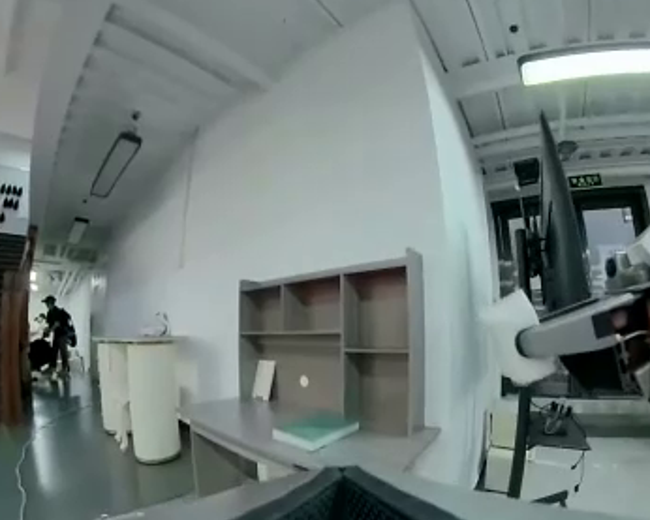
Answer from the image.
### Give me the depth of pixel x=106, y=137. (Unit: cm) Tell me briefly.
The depth of pixel x=106, y=137 is 237.7 cm.

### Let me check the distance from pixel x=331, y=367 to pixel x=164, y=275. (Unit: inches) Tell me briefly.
Pixel x=164, y=275 lies at a distance from pixel x=331, y=367 of about 77.3 in.

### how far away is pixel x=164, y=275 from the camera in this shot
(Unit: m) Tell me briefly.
Pixel x=164, y=275 sits 2.386 m from the camera.

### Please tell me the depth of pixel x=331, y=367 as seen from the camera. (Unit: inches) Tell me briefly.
Seen from the camera, pixel x=331, y=367 lies at a depth of 44.4 in.

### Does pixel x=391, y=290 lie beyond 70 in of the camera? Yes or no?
no

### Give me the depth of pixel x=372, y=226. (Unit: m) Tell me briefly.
Measured from the camera, pixel x=372, y=226 is 1.163 m away.

